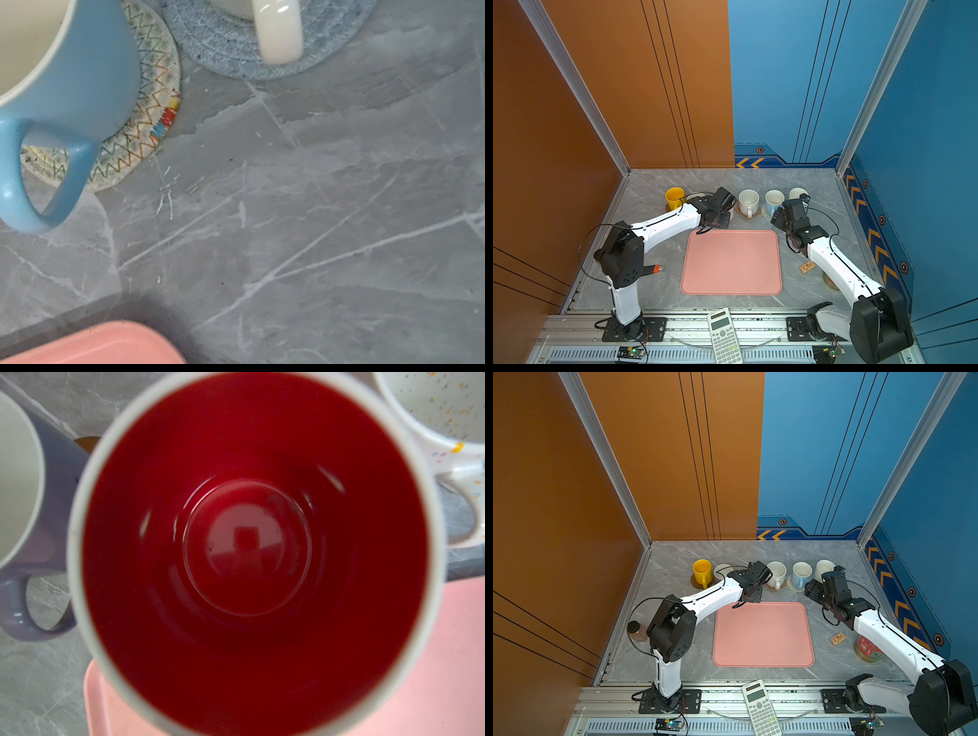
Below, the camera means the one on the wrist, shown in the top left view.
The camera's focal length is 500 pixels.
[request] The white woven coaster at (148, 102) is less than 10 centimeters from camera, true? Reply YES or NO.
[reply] NO
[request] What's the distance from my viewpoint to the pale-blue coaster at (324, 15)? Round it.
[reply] 25 centimeters
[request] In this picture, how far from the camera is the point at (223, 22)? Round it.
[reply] 25 centimeters
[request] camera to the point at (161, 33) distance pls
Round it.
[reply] 26 centimeters
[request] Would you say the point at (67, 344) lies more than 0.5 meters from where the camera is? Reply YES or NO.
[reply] NO
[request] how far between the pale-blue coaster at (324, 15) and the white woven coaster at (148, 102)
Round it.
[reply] 9 centimeters
